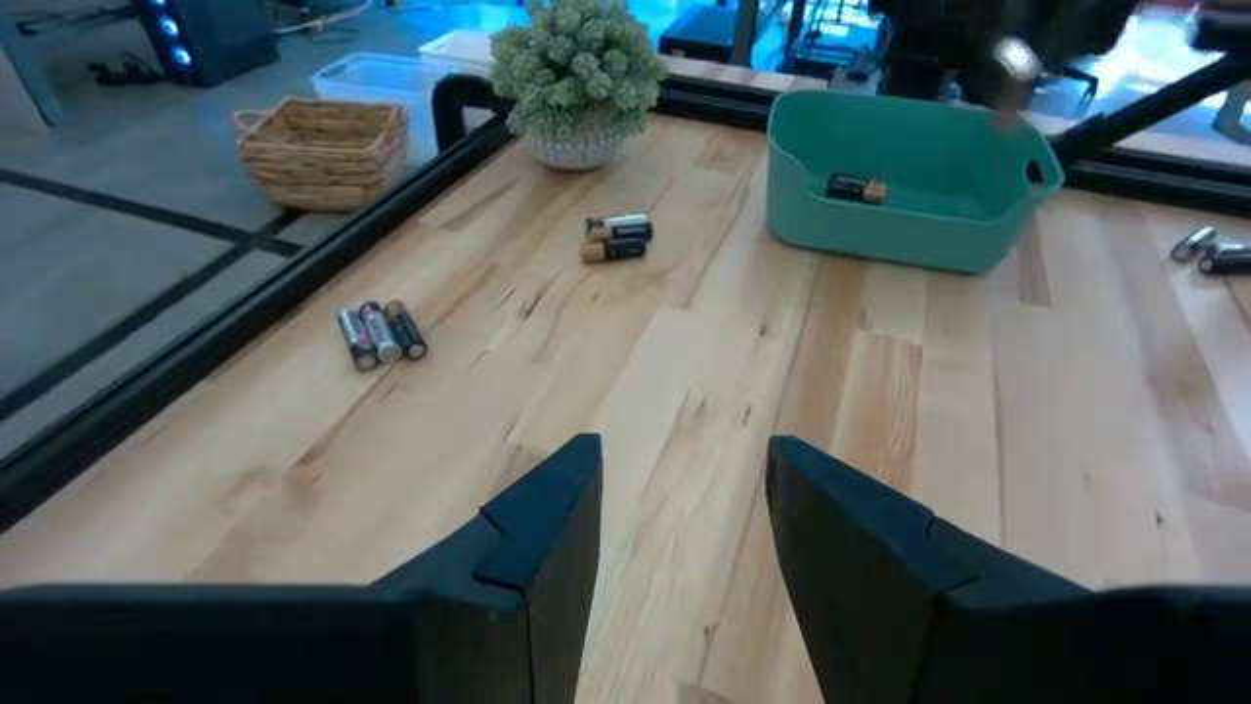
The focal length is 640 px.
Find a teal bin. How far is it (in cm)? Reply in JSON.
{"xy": [923, 145], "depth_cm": 54.3}
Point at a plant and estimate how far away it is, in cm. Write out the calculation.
Position in the image: (579, 69)
Endpoints: (493, 69), (663, 69)
Span in the image = 663 - 493 = 170 px
True span ≈ 14.3 cm
Distance = focal length * true span / span in the image = 640 * 14.3 / 170 = 53.8 cm
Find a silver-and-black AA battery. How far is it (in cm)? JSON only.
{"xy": [405, 333], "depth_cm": 39.6}
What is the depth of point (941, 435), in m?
0.361
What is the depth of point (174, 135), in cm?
253.2
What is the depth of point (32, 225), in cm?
202.4
